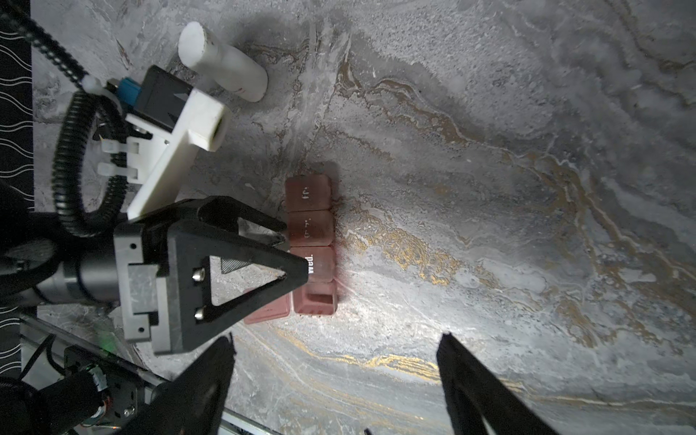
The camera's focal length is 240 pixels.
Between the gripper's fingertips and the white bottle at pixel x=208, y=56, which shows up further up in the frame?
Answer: The white bottle at pixel x=208, y=56
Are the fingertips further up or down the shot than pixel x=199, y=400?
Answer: Up
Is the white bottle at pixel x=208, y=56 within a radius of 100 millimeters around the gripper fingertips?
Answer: No
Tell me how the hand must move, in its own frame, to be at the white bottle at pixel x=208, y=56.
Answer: Left 96 millimeters, up 103 millimeters and forward 159 millimeters
